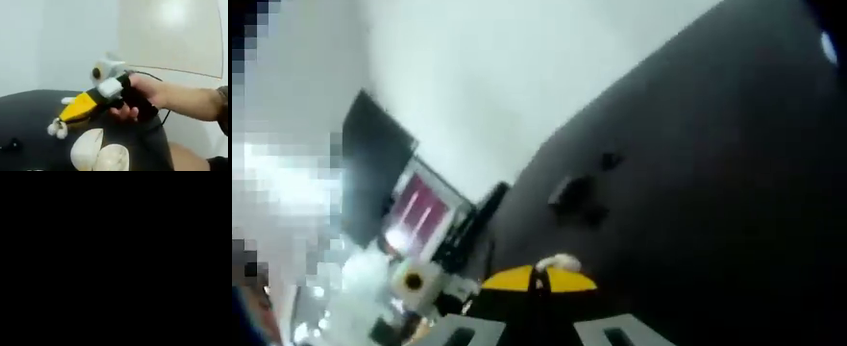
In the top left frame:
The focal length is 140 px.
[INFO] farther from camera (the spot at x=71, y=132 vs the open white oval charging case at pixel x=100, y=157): spot at x=71, y=132
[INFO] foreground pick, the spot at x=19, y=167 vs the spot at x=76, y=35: spot at x=19, y=167
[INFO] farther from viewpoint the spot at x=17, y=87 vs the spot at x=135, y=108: spot at x=17, y=87
